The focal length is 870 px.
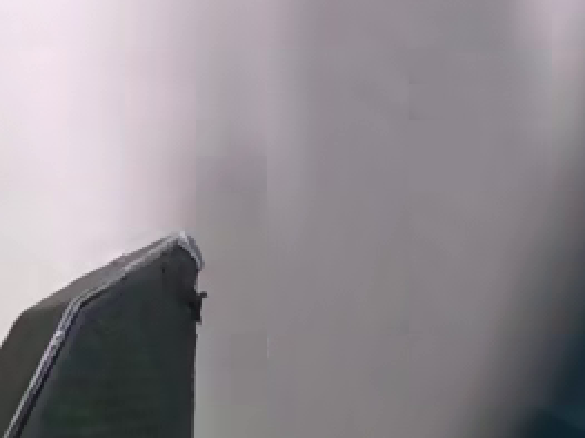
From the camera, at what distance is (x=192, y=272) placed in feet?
0.375

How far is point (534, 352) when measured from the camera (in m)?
0.171

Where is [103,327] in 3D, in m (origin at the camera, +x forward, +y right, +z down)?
(0.088, -0.018, 0.010)

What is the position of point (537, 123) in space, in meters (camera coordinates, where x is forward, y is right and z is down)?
(0.175, 0.051, -0.020)

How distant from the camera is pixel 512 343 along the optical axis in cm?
17.2

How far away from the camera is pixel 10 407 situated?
0.247 ft

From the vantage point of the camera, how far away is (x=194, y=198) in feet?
0.619

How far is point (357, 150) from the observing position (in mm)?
183

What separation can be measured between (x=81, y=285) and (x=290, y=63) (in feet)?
0.340

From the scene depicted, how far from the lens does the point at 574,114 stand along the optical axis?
0.568ft

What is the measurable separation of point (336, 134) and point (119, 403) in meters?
0.107

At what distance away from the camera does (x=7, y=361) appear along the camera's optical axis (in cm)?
8.1

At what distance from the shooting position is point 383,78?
7.20 inches

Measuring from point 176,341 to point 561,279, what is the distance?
94mm

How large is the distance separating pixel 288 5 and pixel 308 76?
0.055ft

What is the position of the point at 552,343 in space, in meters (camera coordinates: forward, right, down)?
(0.170, 0.052, 0.025)

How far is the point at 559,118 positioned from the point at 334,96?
0.047 m
